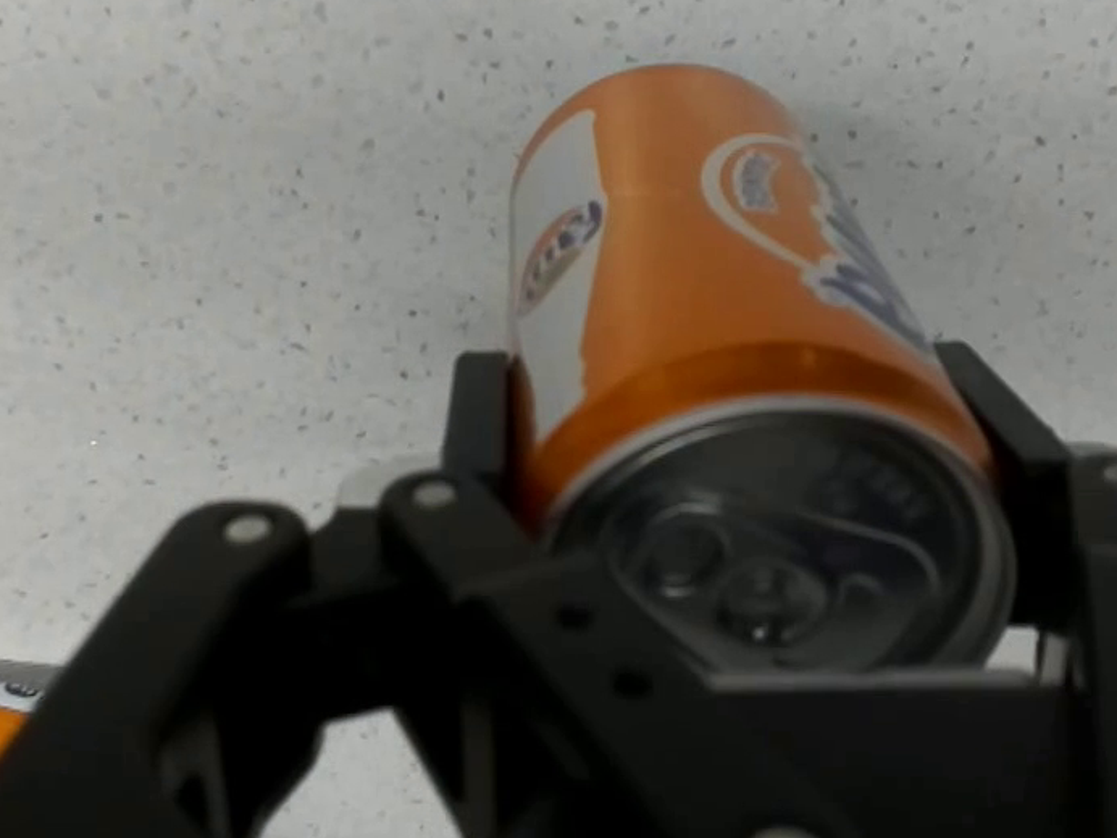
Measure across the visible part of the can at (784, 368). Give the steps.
True span ≈ 5.2 cm
Opposite edges: (514, 368), (941, 368)
Apparent span = 941 - 514 = 427 px
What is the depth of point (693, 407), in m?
0.13
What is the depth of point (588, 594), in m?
0.10
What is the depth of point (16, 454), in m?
0.32
